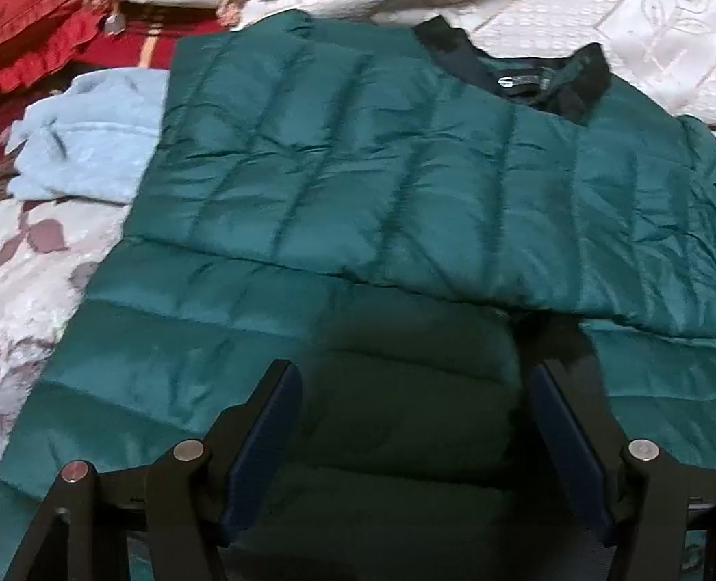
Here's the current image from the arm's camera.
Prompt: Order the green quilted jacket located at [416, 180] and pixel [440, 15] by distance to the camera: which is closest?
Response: the green quilted jacket located at [416, 180]

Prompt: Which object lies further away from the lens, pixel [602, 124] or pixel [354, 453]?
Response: pixel [602, 124]

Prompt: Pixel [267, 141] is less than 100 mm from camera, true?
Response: no

